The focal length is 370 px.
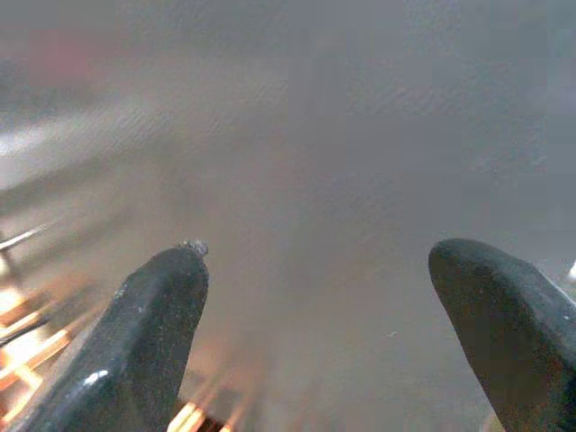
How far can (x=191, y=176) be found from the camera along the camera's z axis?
0.597ft

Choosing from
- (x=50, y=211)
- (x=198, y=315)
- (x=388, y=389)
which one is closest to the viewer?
(x=198, y=315)

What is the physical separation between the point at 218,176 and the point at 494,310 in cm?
13.2

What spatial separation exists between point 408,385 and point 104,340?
0.153 m

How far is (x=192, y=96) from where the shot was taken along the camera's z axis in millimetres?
161

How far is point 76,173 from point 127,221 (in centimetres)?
4.3

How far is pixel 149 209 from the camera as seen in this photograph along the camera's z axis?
0.206 meters

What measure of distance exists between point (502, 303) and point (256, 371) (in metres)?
0.185

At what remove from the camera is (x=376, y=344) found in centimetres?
16.9

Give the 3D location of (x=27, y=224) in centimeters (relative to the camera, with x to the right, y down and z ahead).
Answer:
(-19.9, 0.4, 27.7)

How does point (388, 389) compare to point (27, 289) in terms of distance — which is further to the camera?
point (27, 289)

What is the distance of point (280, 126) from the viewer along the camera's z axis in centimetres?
14.7

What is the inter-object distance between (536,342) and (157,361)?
0.065 m

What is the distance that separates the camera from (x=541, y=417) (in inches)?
2.40

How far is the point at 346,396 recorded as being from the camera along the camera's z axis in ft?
0.653

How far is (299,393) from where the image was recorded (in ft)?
0.715

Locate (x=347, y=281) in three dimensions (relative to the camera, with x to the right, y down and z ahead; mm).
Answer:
(26, 28, 164)

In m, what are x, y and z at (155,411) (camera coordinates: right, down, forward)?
(-0.024, 0.035, 0.067)

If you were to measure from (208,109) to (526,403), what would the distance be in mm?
147

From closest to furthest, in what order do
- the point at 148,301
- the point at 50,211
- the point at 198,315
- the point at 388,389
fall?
the point at 148,301, the point at 198,315, the point at 388,389, the point at 50,211

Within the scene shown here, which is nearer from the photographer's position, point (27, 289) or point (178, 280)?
point (178, 280)

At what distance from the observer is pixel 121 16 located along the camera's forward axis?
15.6 centimetres

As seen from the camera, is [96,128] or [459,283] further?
[96,128]
